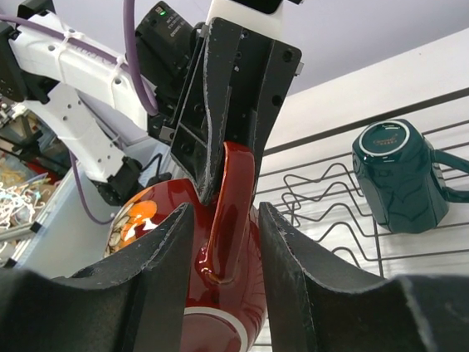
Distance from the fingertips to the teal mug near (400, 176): 22.9 centimetres.
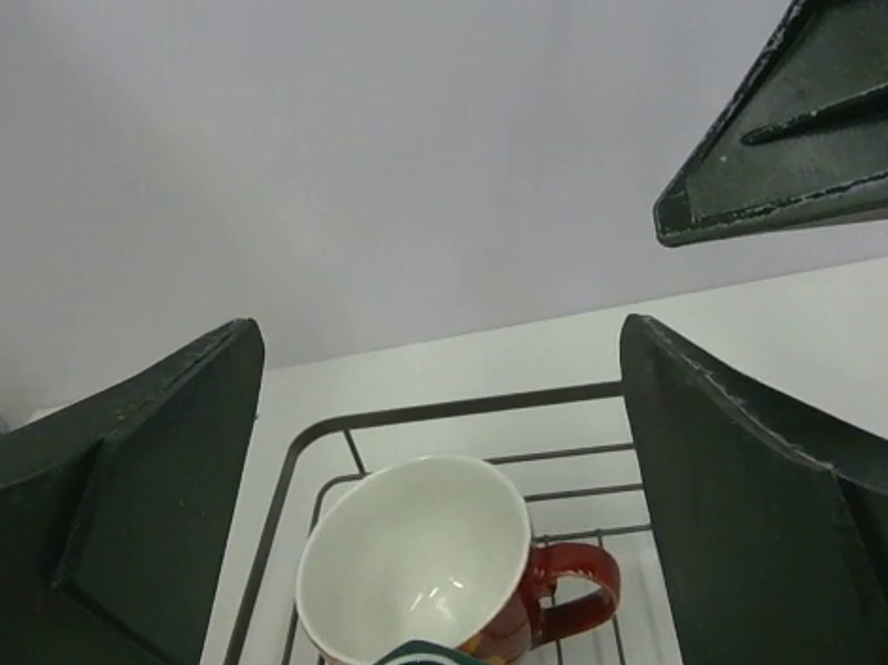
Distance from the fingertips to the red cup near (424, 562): 27.9 centimetres.
